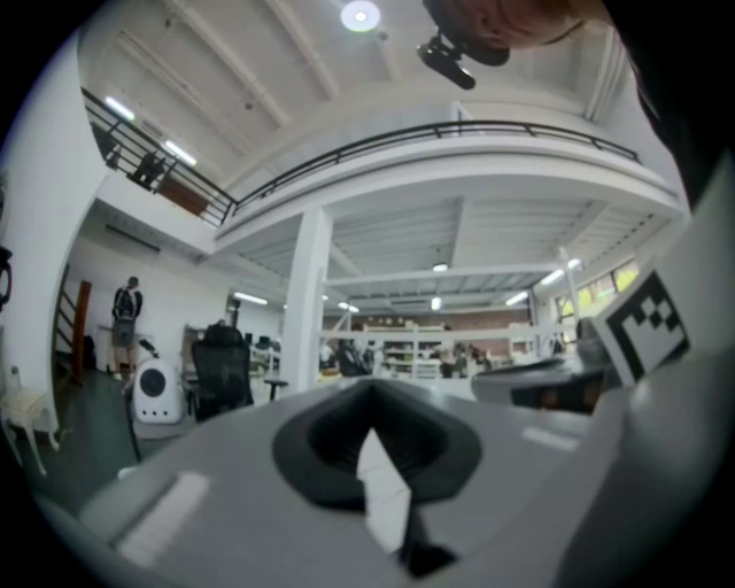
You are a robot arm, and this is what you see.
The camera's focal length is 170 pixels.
Does pixel (354, 169) appear closer to the camera than pixel (254, 270) in this picture? Answer yes or no. Yes
Tell me the distance between the camera and pixel (272, 261). Measure in m. Just the number. 3.15
Camera distance of pixel (383, 267), in m? Just the number. 3.31
Identify whichever of pixel (280, 272) and pixel (420, 263) lies farther from the camera. pixel (280, 272)
Please tell me the depth of pixel (324, 134) as seen from the camera. Measure in m. Just the number. 3.09
Pixel (254, 270) and pixel (280, 272): distance, in m? Just the number. 0.62
